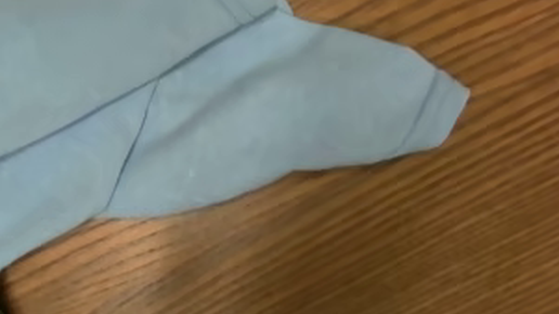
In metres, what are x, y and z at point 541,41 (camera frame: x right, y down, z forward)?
(0.109, -0.049, 0.287)

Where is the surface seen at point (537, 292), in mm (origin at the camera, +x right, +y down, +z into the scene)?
(107, 58, 282)

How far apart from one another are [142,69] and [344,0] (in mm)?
95

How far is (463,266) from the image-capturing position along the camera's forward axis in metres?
0.28

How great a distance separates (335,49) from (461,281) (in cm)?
11.5

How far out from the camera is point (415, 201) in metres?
0.28

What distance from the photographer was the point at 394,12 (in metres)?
0.28

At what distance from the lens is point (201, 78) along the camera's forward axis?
276 mm

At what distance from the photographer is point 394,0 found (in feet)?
0.93

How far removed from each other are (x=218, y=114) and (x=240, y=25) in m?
0.04

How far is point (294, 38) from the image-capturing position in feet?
0.92

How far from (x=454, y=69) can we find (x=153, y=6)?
13.6 cm

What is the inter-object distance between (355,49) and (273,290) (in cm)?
11.3

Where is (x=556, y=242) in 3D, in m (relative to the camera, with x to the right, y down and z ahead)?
(0.115, 0.037, 0.283)

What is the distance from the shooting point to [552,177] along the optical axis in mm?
284

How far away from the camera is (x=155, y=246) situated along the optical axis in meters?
0.27

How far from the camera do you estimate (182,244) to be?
0.892 feet

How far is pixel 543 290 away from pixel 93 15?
0.23m
